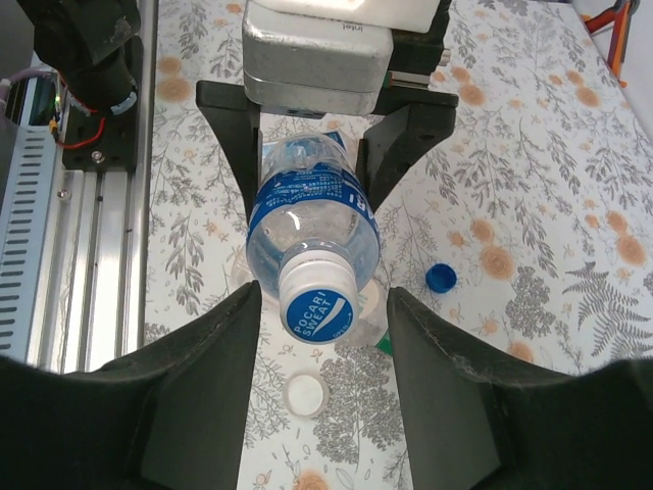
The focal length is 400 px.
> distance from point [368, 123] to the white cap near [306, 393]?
About 13.3 in, straight-line.
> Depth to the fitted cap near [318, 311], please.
Depth: 5.6 in.
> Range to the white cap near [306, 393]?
Around 14.4 in.
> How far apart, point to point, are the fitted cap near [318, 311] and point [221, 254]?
That's roughly 11.3 in.
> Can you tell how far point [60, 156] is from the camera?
Roughly 16.6 in.
